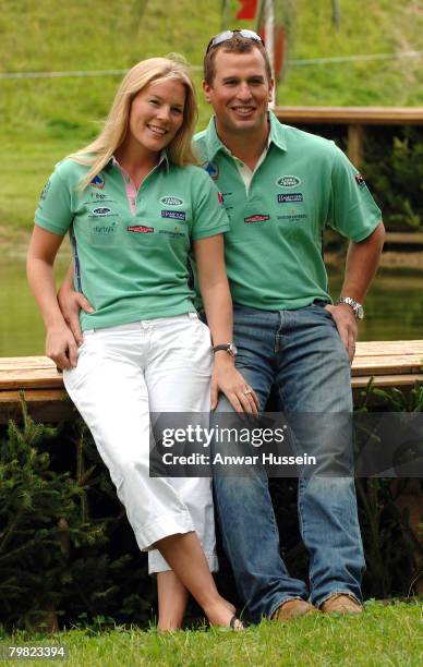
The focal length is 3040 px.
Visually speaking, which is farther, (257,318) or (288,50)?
(288,50)

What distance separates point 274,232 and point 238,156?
0.96 ft

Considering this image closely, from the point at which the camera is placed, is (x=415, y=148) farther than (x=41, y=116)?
No

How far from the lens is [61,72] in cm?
3887

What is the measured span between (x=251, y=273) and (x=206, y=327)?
31 cm

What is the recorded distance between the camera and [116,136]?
866 centimetres

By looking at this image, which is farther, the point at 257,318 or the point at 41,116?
the point at 41,116

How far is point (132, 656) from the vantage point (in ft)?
22.9

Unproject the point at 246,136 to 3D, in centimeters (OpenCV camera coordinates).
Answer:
(10, -58, 892)

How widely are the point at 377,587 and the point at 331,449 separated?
3.57 ft

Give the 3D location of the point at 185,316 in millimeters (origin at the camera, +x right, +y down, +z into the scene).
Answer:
(-72, -47, 8500)

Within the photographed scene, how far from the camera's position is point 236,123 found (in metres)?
8.89

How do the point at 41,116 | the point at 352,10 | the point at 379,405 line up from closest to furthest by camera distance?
the point at 379,405
the point at 41,116
the point at 352,10

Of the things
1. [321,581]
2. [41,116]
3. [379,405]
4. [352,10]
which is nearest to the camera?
[321,581]

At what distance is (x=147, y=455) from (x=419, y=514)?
5.72 ft

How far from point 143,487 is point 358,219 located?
1.59 m

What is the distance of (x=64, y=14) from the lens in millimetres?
41656

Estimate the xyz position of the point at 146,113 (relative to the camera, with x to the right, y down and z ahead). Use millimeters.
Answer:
(-183, -621, 8594)

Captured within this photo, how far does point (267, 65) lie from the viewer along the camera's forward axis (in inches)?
355

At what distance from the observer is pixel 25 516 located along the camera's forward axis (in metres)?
8.45

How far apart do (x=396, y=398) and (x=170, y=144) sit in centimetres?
116

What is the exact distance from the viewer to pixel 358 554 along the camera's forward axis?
312 inches

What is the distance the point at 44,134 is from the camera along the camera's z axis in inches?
1390
